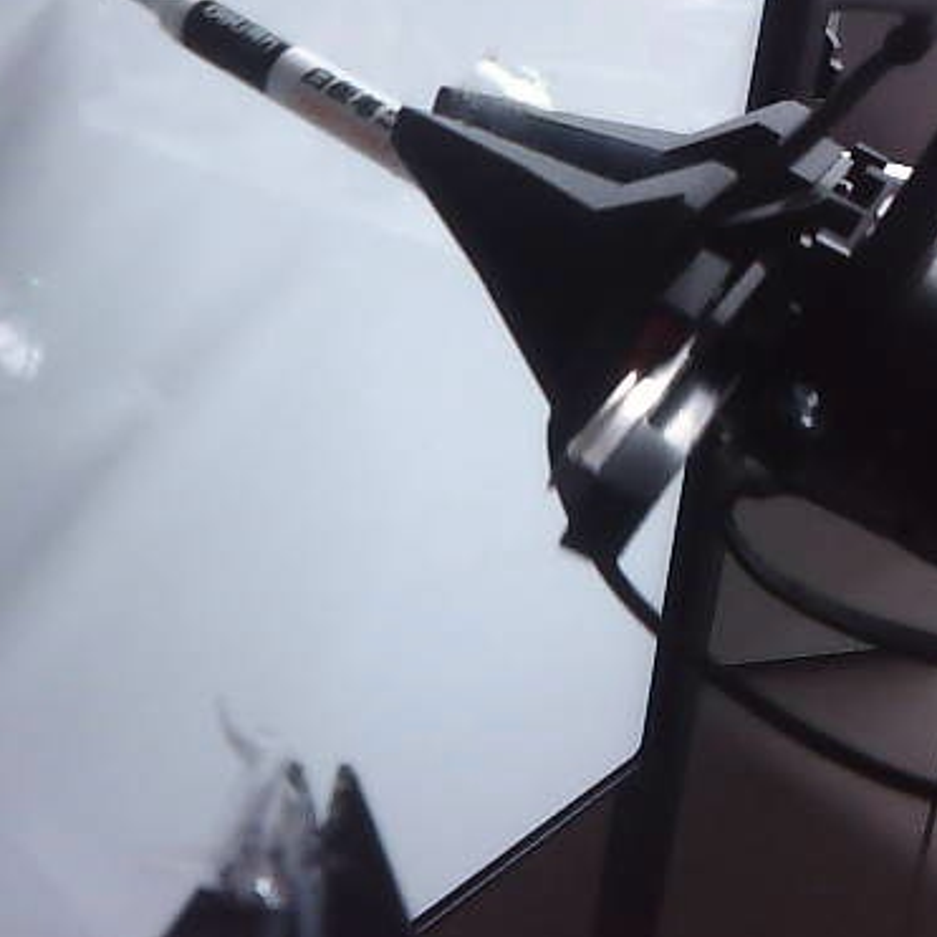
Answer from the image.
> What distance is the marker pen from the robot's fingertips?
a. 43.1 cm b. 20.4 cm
b
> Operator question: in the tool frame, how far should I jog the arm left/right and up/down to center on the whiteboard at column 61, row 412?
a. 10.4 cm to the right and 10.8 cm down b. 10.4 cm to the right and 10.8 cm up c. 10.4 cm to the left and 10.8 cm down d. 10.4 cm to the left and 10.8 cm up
c
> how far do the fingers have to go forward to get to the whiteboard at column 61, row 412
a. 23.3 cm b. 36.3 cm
a
